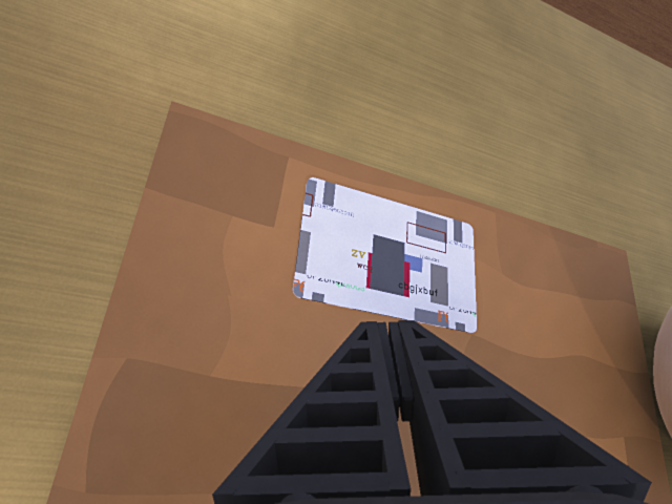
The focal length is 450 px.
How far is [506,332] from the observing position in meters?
0.205

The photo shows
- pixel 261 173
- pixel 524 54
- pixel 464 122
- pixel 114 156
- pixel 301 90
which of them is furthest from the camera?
pixel 524 54

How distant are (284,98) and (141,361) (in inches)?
5.00

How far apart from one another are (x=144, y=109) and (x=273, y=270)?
0.265 feet

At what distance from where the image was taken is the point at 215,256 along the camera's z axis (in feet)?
0.539

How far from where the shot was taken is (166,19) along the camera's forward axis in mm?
193

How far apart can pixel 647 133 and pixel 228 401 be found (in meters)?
0.336

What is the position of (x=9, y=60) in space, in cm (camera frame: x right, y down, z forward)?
(-11.7, -6.9, 16.1)

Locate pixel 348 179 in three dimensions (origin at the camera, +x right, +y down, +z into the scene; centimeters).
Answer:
(0.5, -3.3, 20.0)

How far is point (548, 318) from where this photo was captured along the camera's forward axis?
218mm

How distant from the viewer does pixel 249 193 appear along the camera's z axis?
0.178 metres

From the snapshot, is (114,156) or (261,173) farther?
(261,173)

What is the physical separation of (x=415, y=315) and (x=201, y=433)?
94 mm

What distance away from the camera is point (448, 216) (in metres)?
0.215

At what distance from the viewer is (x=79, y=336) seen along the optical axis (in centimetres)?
14.0

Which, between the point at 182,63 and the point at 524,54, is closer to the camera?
the point at 182,63

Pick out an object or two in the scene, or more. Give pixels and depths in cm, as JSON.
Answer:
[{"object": "card", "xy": [384, 258], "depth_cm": 19.2}]

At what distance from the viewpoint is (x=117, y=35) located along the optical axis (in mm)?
181
